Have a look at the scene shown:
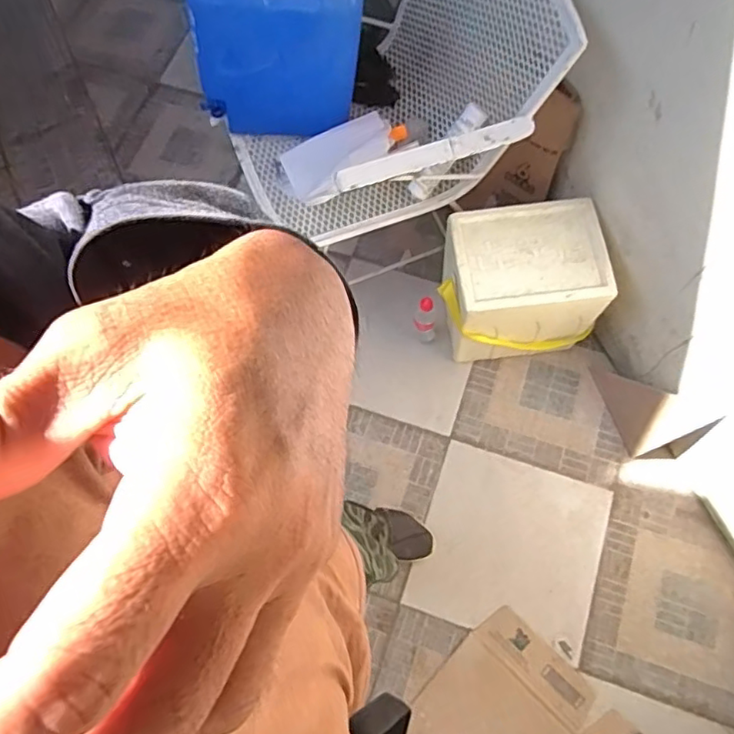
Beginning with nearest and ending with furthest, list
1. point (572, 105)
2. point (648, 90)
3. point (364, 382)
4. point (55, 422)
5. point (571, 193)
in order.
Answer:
point (55, 422) → point (648, 90) → point (572, 105) → point (571, 193) → point (364, 382)

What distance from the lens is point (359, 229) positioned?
4.573 ft

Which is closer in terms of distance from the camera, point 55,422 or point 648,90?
point 55,422

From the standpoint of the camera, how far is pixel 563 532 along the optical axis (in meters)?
1.46

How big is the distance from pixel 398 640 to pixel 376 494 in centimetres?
34.1

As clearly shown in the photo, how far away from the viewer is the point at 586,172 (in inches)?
54.68

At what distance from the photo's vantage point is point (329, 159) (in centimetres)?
137.4

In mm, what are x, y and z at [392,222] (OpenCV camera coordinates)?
(60, -336, 1402)

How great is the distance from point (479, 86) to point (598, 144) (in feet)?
0.94

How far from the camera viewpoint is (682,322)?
4.166 feet

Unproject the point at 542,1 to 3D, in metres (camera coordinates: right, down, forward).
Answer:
(0.326, -0.682, 1.123)

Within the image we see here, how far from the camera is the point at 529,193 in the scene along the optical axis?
4.933 feet

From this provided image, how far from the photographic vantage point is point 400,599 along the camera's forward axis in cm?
140.6

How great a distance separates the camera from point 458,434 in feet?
5.13

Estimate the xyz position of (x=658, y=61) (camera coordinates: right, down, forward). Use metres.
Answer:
(0.507, -0.530, 1.046)

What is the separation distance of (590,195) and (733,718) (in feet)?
3.96

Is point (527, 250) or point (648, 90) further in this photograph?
point (527, 250)

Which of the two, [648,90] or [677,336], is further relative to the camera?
[677,336]

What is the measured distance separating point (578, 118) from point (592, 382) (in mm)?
667

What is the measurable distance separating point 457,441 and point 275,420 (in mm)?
1455

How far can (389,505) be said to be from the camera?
4.946 feet

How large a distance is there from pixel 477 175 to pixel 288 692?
124.4cm

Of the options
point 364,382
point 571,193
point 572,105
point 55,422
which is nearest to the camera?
point 55,422
